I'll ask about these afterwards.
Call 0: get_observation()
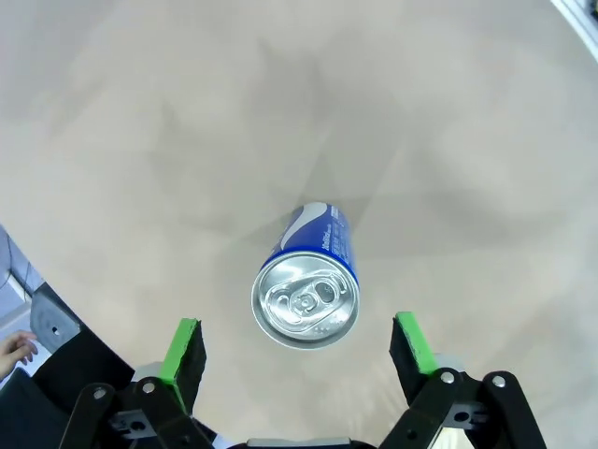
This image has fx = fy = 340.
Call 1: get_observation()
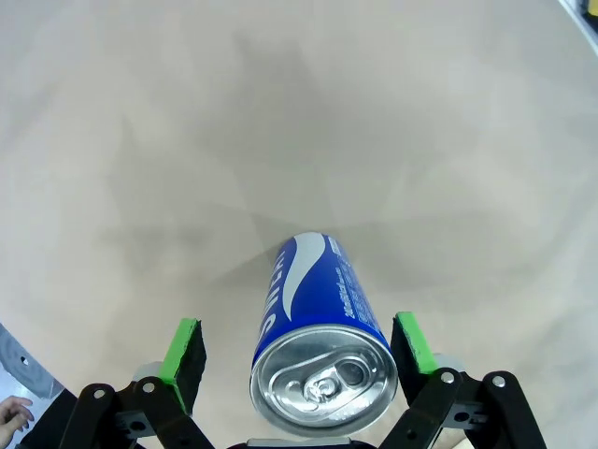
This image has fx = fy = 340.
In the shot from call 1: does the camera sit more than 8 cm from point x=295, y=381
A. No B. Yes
B
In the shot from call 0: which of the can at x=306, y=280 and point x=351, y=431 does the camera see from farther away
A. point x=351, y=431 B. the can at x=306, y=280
A
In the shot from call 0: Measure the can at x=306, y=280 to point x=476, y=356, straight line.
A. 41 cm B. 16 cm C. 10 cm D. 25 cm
D
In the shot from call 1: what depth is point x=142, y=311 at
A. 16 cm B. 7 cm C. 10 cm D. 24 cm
D
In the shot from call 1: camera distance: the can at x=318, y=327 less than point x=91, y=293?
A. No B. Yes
B
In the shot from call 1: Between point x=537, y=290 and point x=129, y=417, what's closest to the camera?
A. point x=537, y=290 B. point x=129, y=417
B
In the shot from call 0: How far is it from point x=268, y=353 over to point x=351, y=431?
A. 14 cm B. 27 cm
A
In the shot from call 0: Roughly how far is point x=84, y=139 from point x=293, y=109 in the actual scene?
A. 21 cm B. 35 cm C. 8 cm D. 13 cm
A
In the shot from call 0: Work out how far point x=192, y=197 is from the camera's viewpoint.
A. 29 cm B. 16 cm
A
